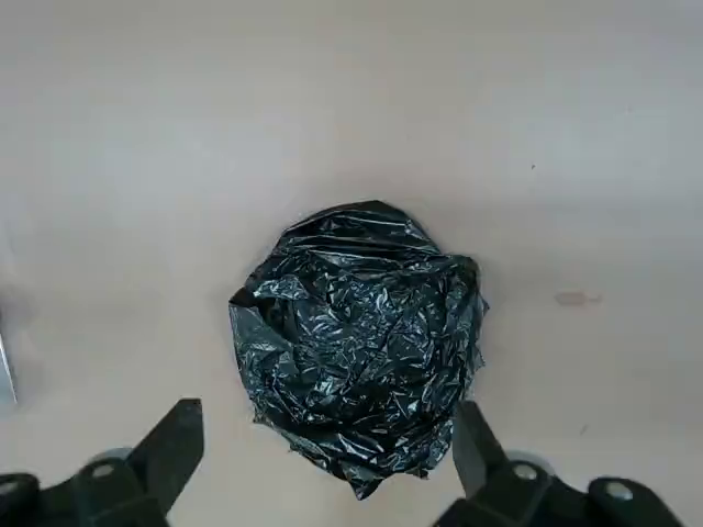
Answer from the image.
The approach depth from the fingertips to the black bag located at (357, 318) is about 41.3 cm.
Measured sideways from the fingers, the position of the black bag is 0.7 cm right.
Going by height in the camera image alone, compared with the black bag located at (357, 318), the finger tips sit lower.
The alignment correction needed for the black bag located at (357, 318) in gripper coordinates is 0.7 cm right and 6.8 cm down.
